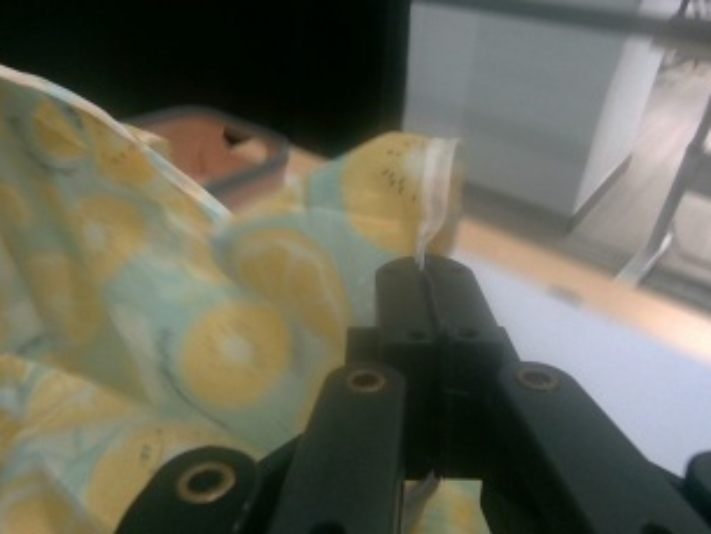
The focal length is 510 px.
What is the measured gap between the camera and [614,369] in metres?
0.40

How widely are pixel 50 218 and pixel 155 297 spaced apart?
55mm

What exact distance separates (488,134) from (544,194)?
0.949 feet

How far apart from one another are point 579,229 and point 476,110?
1.803 ft

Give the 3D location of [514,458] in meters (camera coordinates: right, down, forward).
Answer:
(0.020, 0.024, 0.064)

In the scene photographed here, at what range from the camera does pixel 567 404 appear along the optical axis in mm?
64

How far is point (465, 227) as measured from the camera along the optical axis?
0.60 m

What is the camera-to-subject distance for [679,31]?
0.93 metres

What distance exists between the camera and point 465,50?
1655 mm

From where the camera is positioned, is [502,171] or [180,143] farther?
[502,171]

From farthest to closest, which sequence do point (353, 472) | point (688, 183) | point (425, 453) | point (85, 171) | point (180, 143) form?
point (688, 183), point (180, 143), point (85, 171), point (425, 453), point (353, 472)

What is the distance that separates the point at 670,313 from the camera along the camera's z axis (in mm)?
481

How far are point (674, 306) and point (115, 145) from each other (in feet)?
1.68

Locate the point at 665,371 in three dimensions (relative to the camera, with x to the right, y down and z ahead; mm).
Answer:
(253, 86, 401)

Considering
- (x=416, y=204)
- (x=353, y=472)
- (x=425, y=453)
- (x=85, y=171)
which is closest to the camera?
(x=353, y=472)

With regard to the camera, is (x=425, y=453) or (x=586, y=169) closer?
(x=425, y=453)

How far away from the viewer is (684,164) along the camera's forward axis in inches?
58.41

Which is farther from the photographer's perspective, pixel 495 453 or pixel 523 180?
pixel 523 180

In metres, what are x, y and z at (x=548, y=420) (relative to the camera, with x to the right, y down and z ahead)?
(0.024, 0.019, 0.061)

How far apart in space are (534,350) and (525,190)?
1.48 m

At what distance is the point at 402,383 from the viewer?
2.79 inches

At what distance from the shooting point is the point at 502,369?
0.236ft

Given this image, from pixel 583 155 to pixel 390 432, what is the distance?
5.830ft
